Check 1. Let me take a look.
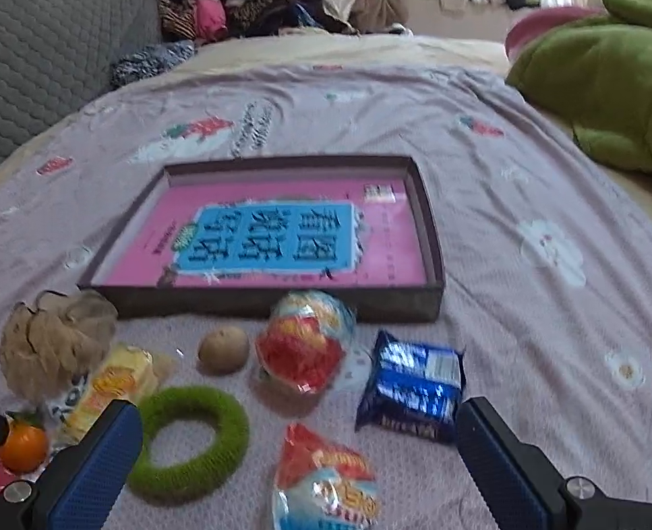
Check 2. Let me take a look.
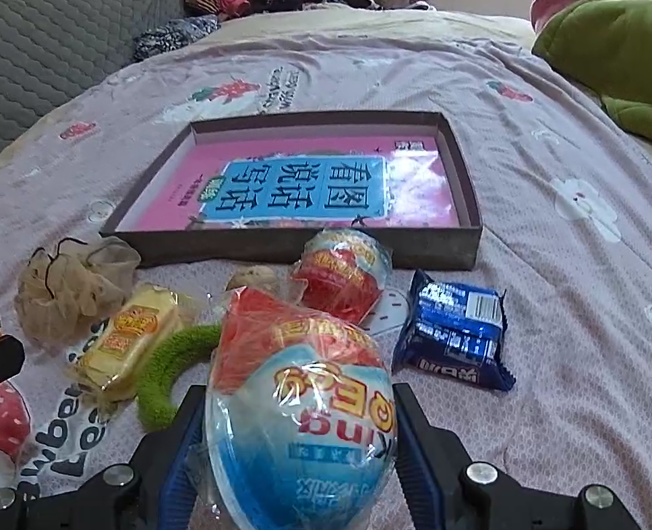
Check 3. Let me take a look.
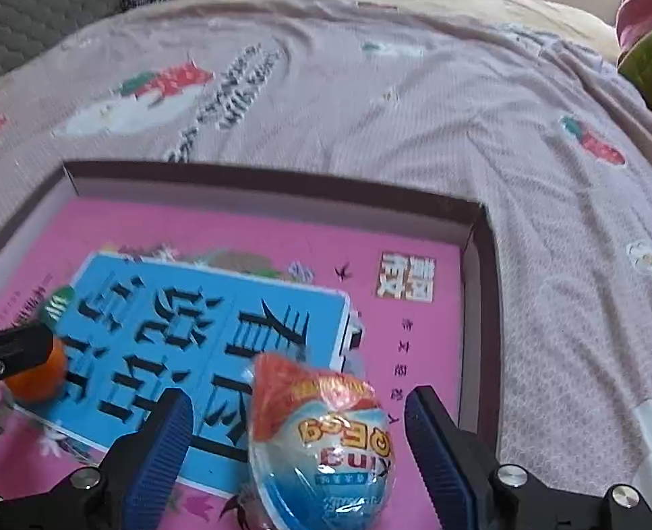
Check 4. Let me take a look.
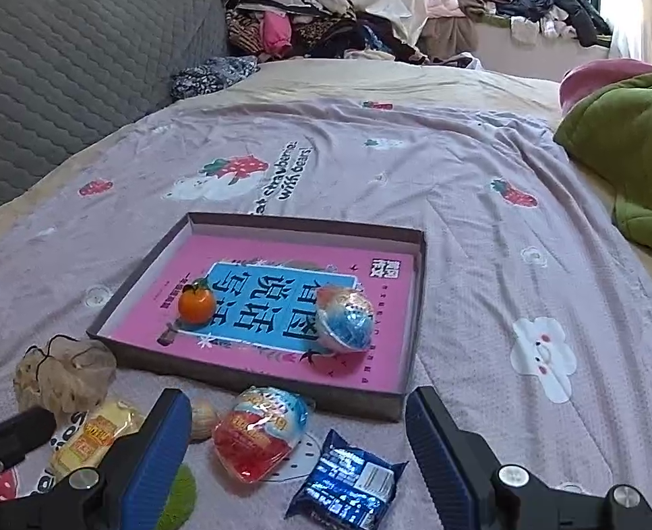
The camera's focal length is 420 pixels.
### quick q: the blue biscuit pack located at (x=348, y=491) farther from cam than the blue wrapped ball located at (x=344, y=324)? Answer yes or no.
No.

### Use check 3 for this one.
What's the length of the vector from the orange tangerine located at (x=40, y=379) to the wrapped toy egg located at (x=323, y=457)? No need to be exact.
0.14 m.

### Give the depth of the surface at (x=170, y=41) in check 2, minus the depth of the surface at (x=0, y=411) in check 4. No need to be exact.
0.86 m.

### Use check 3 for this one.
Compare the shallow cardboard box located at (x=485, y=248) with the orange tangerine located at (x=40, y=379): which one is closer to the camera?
The orange tangerine.

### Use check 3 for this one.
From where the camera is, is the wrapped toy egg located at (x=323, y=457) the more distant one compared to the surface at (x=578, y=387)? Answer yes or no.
No.

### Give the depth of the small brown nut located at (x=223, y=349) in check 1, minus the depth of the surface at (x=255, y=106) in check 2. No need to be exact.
-0.30 m.

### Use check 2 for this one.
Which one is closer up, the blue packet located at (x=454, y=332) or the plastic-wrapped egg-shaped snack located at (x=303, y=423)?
The plastic-wrapped egg-shaped snack.

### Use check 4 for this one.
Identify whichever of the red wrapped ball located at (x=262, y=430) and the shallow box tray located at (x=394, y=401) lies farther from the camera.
The shallow box tray.

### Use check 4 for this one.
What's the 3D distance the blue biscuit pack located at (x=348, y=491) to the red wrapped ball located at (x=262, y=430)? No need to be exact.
0.07 m.

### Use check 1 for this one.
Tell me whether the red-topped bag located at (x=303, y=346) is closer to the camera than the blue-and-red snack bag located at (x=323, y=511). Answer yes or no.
No.

